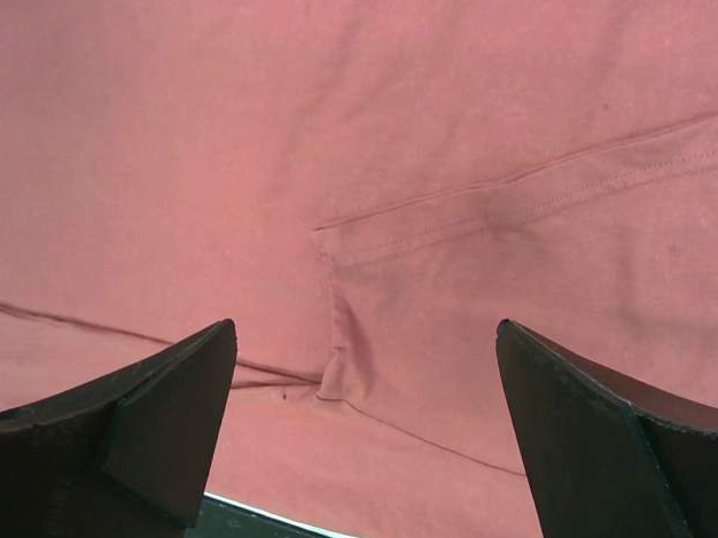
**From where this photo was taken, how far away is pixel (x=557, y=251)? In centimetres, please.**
21.2 centimetres

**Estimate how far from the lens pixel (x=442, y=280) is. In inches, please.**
9.2 inches

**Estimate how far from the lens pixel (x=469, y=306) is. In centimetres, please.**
23.2 centimetres

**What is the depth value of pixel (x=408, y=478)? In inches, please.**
10.5 inches

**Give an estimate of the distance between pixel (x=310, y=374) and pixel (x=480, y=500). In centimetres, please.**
12.3 centimetres

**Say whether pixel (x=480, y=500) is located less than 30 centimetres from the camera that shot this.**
yes

